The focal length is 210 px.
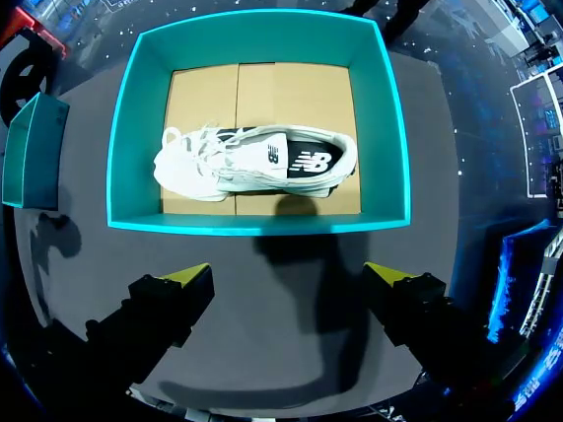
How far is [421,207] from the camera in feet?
1.16

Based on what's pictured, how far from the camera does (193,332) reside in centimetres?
35.5

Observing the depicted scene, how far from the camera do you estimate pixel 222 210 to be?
33.6 centimetres

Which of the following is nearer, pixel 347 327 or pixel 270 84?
pixel 270 84

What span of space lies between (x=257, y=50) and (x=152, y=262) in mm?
437

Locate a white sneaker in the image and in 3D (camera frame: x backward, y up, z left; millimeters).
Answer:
[254, 163], at (-236, 55, 31)

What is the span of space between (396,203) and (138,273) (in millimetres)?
472

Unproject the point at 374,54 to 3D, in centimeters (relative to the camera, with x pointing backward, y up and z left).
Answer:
(-21.8, 22.4, -13.5)

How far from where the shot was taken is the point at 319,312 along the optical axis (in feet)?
1.17

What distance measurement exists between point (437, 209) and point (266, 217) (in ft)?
1.16

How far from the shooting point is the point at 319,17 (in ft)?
0.64

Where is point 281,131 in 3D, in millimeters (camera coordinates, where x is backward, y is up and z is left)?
(-243, 97, 0)

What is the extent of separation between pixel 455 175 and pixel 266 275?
1.511 feet

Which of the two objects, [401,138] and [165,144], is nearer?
[401,138]

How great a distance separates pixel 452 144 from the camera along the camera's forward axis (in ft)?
1.14

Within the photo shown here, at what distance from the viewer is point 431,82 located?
33.7cm

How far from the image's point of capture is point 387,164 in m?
0.24

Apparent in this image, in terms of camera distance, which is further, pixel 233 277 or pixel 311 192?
pixel 233 277
